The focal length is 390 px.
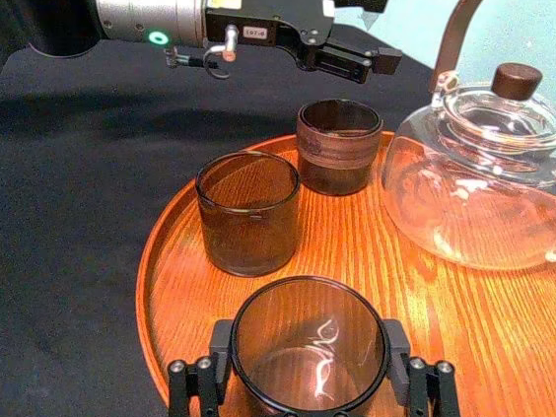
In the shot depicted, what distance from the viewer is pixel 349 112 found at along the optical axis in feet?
1.16

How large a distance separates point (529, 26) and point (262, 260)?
427 millimetres

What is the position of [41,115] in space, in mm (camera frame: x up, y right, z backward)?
(108, -274, -462)

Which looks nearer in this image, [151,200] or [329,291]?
[329,291]

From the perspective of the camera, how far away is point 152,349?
0.21 metres

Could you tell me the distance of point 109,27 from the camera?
0.979 feet

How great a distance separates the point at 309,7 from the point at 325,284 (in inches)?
9.06

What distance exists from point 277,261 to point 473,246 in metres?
0.13

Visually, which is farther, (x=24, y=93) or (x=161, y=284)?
(x=24, y=93)

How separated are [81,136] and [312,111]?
0.25m

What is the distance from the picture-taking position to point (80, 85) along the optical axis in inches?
20.95

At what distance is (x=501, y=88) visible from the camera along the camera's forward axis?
0.788ft

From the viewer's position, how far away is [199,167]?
14.77 inches

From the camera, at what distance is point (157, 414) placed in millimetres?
195

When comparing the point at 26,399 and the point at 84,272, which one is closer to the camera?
the point at 26,399

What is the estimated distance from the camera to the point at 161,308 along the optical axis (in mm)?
241

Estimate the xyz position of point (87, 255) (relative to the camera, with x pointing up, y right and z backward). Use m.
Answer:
(-0.034, -0.137, -0.283)

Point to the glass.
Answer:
(308, 344)
